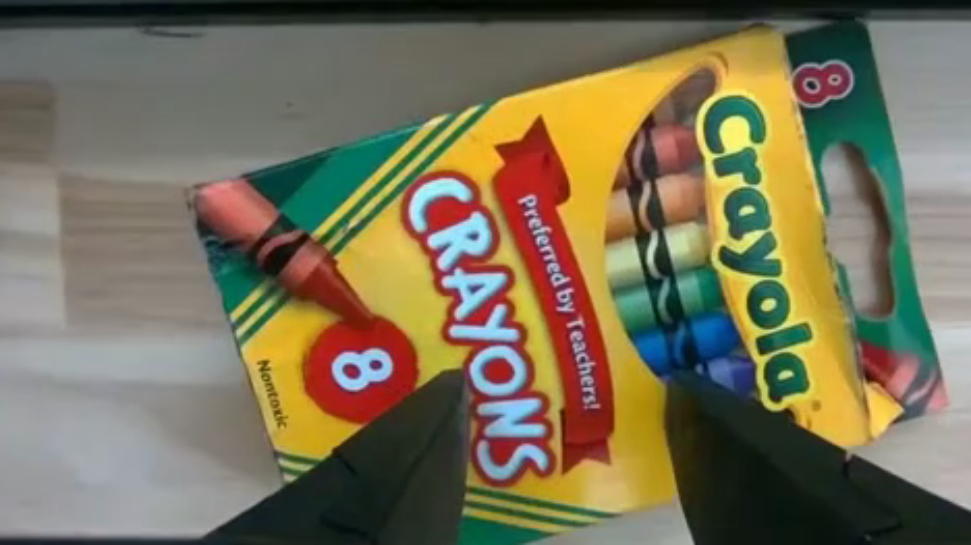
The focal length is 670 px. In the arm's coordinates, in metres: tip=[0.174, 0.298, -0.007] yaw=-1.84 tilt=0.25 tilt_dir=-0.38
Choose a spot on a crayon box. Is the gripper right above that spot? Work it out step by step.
Crayon box: at (559, 241)
Spot straight below the gripper: (574, 394)
Gap right in the picture ≈ -0.003 m
Gap up in the picture ≈ 0.025 m
Picture right, in the arm's axes = (cos(yaw), sin(yaw)) = (cos(-1.84), sin(-1.84)) = (-0.266, -0.964)
Picture up, in the arm's axes = (-sin(yaw), cos(yaw)) = (0.964, -0.266)
Move = gap right * picture right + gap up * picture up = -0.003 * (-0.266, -0.964) + 0.025 * (0.964, -0.266) = (0.025, -0.004) m
Target = tip + move = (0.174, 0.298) + (0.025, -0.004) = (0.199, 0.294) m
Length of the move = sqrt(0.025^2 + (-0.004)^2) = 0.025 m
Lined up (within 0.02 m)? 0.025 >= 0.02, so no
